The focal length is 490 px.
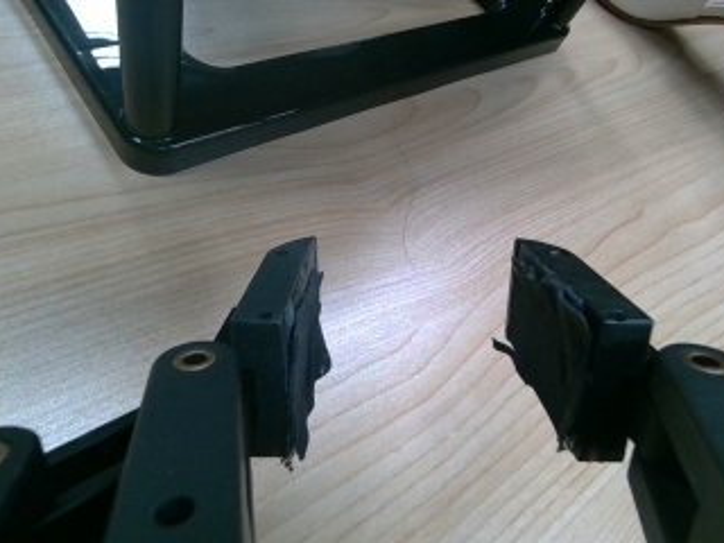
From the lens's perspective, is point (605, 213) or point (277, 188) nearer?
point (277, 188)

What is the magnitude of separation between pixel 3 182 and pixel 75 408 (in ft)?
0.245

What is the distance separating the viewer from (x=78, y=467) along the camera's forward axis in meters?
0.064

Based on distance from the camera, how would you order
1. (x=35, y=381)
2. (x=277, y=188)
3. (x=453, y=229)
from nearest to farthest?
(x=35, y=381) < (x=277, y=188) < (x=453, y=229)

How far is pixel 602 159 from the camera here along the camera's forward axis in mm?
261

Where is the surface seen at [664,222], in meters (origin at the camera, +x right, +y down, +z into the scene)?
(0.157, -0.025, 0.253)

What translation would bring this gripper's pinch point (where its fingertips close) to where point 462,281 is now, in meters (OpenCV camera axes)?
(0.028, -0.002, 0.077)

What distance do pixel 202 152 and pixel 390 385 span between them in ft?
0.336

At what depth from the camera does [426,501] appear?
0.146 metres

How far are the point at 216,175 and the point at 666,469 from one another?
15.5 cm

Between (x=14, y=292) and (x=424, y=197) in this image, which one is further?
(x=424, y=197)

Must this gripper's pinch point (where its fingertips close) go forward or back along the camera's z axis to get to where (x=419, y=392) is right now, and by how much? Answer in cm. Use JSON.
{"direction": "forward", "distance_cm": 4.9}

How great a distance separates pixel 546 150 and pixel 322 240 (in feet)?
0.454

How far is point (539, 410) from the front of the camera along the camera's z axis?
17.4 centimetres

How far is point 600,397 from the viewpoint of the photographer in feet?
0.248

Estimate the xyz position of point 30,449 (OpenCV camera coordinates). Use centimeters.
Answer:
(-3.8, 2.0, 5.6)

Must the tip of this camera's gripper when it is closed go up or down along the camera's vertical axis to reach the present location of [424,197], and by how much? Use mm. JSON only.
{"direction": "up", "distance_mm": 37}

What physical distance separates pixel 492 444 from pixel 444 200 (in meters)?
0.099

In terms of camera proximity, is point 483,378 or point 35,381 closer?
point 35,381

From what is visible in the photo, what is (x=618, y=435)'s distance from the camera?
0.078 metres

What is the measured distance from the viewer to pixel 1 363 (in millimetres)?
126

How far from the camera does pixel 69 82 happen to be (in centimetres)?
17.2

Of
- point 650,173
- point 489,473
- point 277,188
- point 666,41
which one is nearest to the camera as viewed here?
point 489,473

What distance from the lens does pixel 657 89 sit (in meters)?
0.321

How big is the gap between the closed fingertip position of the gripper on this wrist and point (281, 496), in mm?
68

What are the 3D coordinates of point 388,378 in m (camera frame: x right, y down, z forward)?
(0.009, 0.035, 0.160)

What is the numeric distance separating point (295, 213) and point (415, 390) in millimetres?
75
